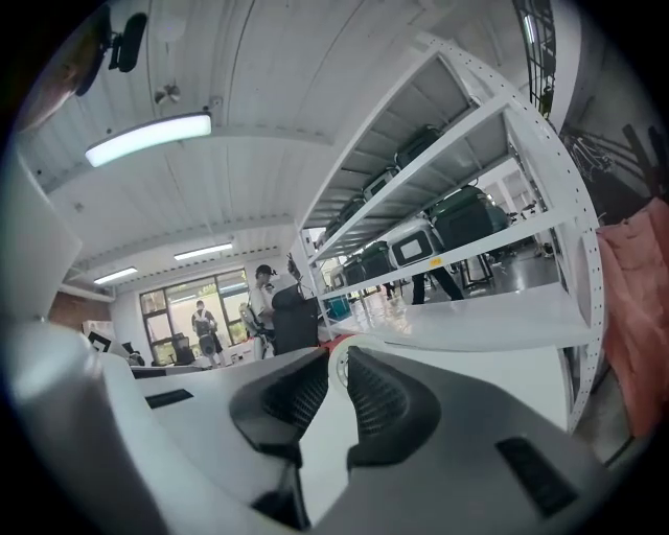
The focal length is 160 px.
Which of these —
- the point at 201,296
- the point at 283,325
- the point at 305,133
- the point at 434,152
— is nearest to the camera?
the point at 434,152

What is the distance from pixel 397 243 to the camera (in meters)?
0.97

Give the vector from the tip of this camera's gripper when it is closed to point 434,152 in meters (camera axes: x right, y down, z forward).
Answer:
(0.426, -0.562, 0.414)

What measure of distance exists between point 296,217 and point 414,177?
3.25 meters

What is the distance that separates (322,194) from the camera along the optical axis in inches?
54.34

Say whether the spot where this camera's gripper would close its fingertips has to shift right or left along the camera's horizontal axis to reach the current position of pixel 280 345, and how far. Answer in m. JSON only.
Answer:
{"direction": "left", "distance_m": 0.455}

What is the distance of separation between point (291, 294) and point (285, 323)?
0.24m

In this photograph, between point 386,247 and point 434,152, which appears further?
point 386,247

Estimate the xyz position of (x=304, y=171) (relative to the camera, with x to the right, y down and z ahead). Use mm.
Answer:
(-539, -1660, 2384)

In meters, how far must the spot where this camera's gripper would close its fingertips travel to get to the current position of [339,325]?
1.73

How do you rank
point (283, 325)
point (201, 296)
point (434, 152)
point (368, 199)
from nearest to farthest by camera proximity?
point (434, 152) < point (368, 199) < point (283, 325) < point (201, 296)

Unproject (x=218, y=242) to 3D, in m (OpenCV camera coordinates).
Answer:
(-2.997, -0.700, 3.458)

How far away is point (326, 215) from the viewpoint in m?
1.85

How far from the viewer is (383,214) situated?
114.7cm

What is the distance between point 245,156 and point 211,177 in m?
0.59

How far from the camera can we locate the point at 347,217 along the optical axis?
1.30m

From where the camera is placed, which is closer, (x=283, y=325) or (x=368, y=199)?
(x=368, y=199)

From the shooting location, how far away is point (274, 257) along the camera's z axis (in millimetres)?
5110

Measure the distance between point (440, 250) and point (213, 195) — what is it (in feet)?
10.00

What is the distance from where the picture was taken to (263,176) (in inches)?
84.59

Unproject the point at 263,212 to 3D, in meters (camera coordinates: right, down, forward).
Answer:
(-1.548, -1.230, 3.081)

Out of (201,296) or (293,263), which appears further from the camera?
(201,296)

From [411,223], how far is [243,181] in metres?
2.49

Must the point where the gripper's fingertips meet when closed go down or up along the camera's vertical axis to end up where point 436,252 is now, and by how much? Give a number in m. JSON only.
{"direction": "up", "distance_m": 0.153}

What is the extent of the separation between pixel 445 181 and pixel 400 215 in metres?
0.48

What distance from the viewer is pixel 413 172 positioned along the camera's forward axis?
637 millimetres

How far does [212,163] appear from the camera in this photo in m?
1.51
